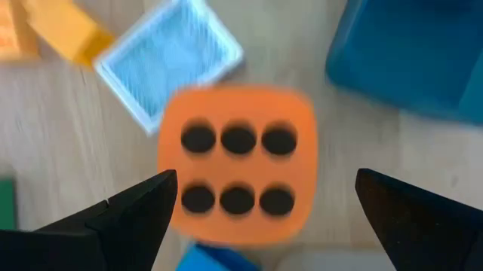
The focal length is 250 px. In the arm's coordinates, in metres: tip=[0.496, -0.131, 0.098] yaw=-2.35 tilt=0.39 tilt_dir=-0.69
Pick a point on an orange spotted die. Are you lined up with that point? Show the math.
Orange spotted die: pixel (238, 147)
Going straight down, the gripper lands at: (265, 176)
Error right in the image ≈ -0.013 m
Error up in the image ≈ 0.014 m
Image right, in the arm's axes = (cos(yaw), sin(yaw)) = (cos(-2.35), sin(-2.35)) = (-0.703, -0.711)
Image up, in the arm's axes = (-sin(yaw), cos(yaw)) = (0.711, -0.703)
Move = error right × image right + error up × image up = -0.013 × (-0.703, -0.711) + 0.014 × (0.711, -0.703) = (0.019, -0.001) m
New position = tip + move = (0.496, -0.131) + (0.019, -0.001) = (0.515, -0.132) m
Length of the move = √(0.019² + (-0.001)²) = 0.019 m
Lined up (within 0.02 m)? 0.019 < 0.02, so yes
